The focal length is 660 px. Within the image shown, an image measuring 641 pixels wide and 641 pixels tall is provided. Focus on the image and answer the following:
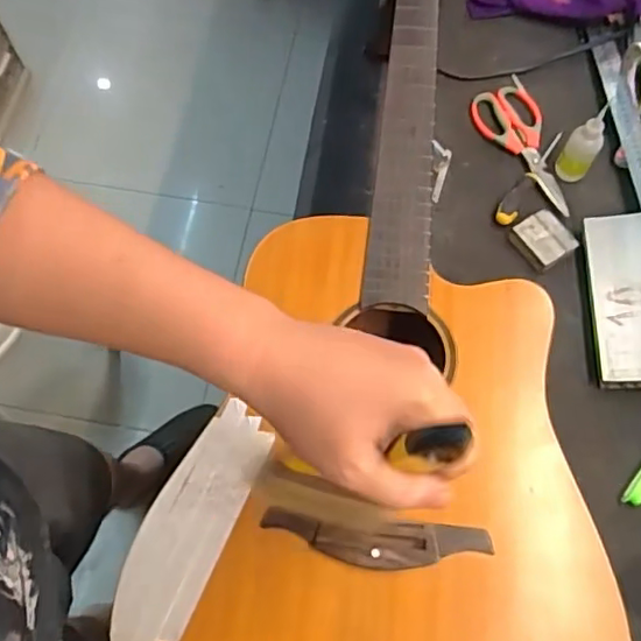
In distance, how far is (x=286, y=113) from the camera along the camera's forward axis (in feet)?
6.416

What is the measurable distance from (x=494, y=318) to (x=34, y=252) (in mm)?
400

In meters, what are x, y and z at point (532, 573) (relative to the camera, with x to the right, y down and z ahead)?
(0.163, 0.195, 0.509)

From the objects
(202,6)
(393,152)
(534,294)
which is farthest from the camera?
(202,6)

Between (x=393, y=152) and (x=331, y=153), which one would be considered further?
(x=331, y=153)

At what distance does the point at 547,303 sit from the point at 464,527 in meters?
0.214

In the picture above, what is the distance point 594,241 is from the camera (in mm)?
753

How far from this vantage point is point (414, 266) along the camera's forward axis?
620 mm

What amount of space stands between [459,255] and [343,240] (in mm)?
184

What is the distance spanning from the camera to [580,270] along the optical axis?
29.23 inches

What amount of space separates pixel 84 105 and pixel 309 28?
34.48 inches

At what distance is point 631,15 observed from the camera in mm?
870

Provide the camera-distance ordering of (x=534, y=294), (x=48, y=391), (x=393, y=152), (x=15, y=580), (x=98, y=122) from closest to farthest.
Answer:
(x=15, y=580) < (x=534, y=294) < (x=393, y=152) < (x=48, y=391) < (x=98, y=122)

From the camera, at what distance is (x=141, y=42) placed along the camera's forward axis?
2203 millimetres

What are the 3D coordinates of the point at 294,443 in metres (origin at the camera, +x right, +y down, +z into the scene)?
(-0.015, 0.068, 0.366)

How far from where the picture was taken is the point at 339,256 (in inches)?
26.02

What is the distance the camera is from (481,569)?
0.512 meters

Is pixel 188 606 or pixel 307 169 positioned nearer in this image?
pixel 188 606

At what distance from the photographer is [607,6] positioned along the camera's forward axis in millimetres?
876

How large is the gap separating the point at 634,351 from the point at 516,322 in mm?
178

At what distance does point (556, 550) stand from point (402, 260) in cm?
27.9

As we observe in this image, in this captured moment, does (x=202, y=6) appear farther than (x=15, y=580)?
Yes

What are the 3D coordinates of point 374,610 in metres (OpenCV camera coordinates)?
(0.041, 0.221, 0.504)
